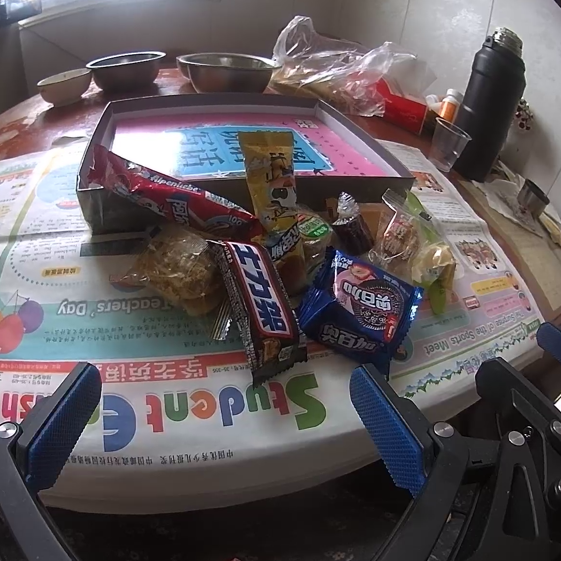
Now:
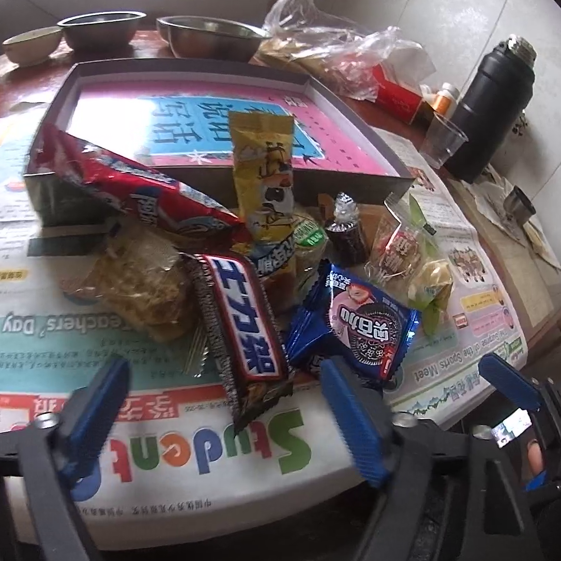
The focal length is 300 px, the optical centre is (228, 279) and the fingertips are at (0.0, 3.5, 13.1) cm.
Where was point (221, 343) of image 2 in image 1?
[240, 307]
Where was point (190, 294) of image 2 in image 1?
[216, 274]
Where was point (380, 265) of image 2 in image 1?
[381, 250]
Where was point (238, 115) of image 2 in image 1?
[246, 134]
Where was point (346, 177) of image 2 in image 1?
[348, 180]
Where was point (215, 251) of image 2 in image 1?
[235, 240]
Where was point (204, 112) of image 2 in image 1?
[225, 139]
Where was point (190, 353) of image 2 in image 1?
[217, 321]
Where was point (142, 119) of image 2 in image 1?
[172, 148]
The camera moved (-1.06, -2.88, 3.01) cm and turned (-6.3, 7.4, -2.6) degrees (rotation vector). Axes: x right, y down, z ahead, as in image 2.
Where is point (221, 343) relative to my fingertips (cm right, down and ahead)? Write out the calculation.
Same point in image 1: (240, 307)
Lens distortion: small
Without the rotation = (240, 307) rotated by (6.3, -7.4, 2.6) degrees = (201, 274)
Parallax in y = 274 - 343 = -69 px
Pixels from centre = 274 - 279 = -5 px
Depth = (focal length · move down - pixels from centre · move ahead) / parallax = (300 · (-2.88) - (-5) · 3.01) / (-69) = (-864 - (-15.05)) / (-69) = -848.95 / (-69) = 12.3 cm
Right of the camera = (x - centre x) · depth / focal length = (221 - 228) · 12.3 / 300 = -0.3 cm
Down from the camera = (y - centre y) · depth / focal length = (343 - 279) · 12.3 / 300 = 2.6 cm
From the fingertips = (right, down, depth) - fingertips = (-0.3, 2.6, 12.3) - (0.0, 3.5, 13.1) = (-0.3, -0.9, -0.8) cm
Would the fingertips close on that exact spot? yes
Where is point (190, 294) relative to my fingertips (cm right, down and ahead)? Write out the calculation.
Same point in image 1: (216, 274)
Lens distortion: small
Without the rotation = (216, 274) rotated by (6.3, -7.4, 2.6) degrees = (177, 239)
Parallax in y = 239 - 294 = -55 px
Pixels from centre = 239 - 279 = -40 px
Depth = (focal length · move down - pixels from centre · move ahead) / parallax = (300 · (-2.88) - (-40) · 3.01) / (-55) = (-864 - (-120.4)) / (-55) = -743.6 / (-55) = 13.5 cm
Right of the camera = (x - centre x) · depth / focal length = (190 - 228) · 13.5 / 300 = -1.7 cm
Down from the camera = (y - centre y) · depth / focal length = (294 - 279) · 13.5 / 300 = 0.7 cm
From the fingertips = (right, down, depth) - fingertips = (-1.7, 0.7, 13.5) - (0.0, 3.5, 13.1) = (-1.7, -2.8, 0.4) cm
Would the fingertips close on that exact spot? no
